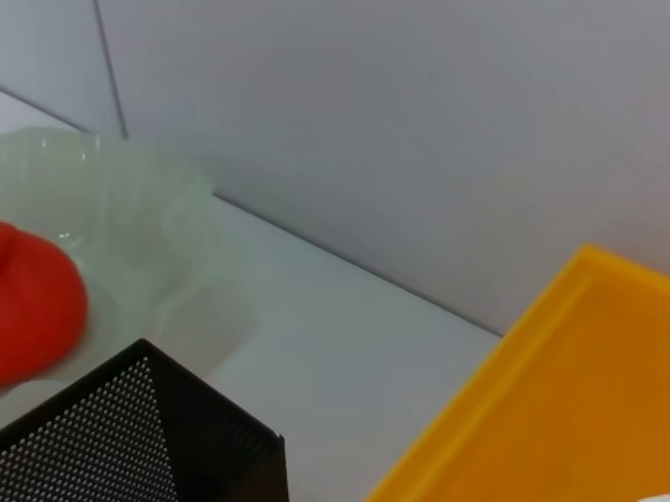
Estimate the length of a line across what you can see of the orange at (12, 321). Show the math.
Real span: about 7.5 cm
Endpoints: (12, 226), (12, 384)
Span in the image = 384 - 226 = 158 px
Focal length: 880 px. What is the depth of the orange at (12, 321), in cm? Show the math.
Depth = focal length * real span / span in the image = 880 * 7.5 / 158 = 41.8 cm
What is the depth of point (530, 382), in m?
0.310
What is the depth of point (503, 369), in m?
0.298
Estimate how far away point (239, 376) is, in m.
0.445
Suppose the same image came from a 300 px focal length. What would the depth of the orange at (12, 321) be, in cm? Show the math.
Depth = focal length * real span / span in the image = 300 * 7.5 / 158 = 14.2 cm
